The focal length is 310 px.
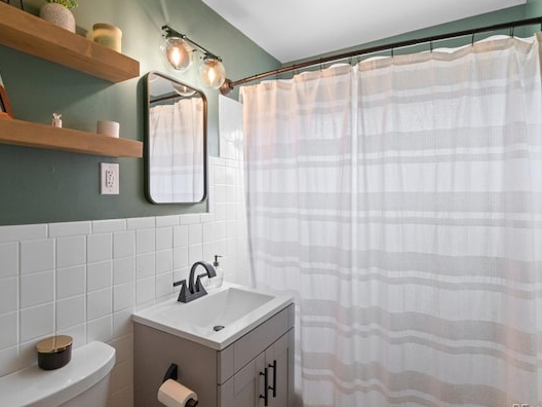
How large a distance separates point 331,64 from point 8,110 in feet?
6.95

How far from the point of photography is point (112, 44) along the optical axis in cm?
117

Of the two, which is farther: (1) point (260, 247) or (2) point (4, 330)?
(1) point (260, 247)

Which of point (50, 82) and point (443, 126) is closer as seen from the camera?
point (50, 82)

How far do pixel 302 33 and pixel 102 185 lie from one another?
5.89 ft

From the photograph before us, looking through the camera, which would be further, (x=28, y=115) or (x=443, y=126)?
(x=443, y=126)

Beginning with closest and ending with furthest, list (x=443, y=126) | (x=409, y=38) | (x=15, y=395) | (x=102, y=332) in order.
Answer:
(x=15, y=395) < (x=102, y=332) < (x=443, y=126) < (x=409, y=38)

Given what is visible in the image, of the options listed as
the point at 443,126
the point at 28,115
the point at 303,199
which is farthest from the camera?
the point at 303,199

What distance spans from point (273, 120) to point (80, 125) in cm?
110

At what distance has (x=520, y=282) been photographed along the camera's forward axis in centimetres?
144

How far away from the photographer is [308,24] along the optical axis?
2.12 metres

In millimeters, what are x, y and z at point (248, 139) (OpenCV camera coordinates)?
(-150, -421, 1996)

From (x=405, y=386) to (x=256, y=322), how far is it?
0.94 meters

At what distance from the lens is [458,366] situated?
1.57 m

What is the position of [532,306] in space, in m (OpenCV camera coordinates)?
(1.13, 0.45, 1.42)

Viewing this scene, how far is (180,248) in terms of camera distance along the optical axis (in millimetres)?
1614

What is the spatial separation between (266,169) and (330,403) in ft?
4.69

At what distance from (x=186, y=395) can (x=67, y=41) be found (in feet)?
4.28

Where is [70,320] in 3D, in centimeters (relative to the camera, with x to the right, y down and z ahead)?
(-76, 44, 112)

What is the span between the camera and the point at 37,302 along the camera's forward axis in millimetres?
1019

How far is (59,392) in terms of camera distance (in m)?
0.87

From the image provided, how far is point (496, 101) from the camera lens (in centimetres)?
146

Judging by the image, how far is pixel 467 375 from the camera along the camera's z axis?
156 cm
